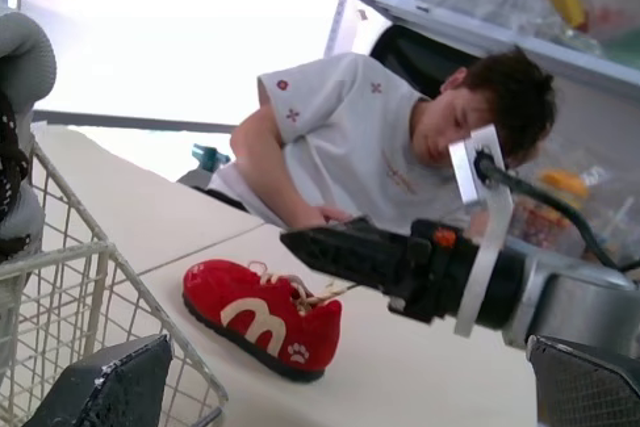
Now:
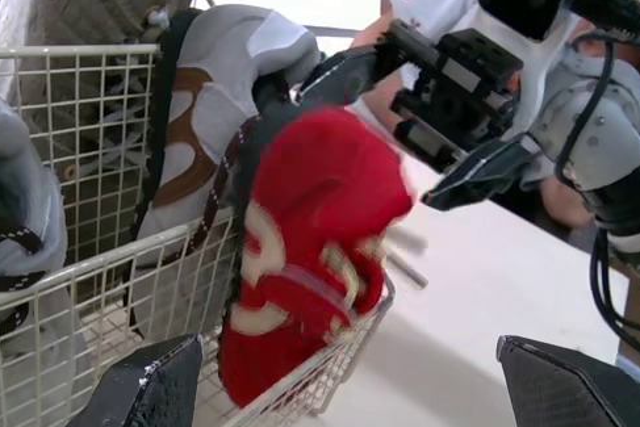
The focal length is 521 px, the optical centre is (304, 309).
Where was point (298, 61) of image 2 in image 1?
[21, 63]
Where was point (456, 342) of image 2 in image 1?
out of view
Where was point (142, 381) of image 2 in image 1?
on the gripper
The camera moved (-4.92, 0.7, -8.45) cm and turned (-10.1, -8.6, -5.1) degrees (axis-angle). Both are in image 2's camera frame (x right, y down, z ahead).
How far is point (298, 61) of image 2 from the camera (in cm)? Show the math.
Same point in image 1: (21, 63)
Lens distortion: small
Without the rotation = (21, 63) rotated by (10.1, 8.6, 5.1) degrees = (119, -62)
Disparity in x = 119 - 298 = -179 px
Pixels from centre = 119 - 304 = -185 px
Depth = (focal length * move right - pixels from centre * move ahead) / disparity = (521 * (-4.92) - (-185) * (-8.45)) / (-179) = (-2563.32 - 1563.25) / (-179) = -4126.57 / (-179) = 23.1 cm
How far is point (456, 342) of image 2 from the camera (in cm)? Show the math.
Same point in image 1: out of view, so can't triangulate
Depth by eye ~ 45.1 cm
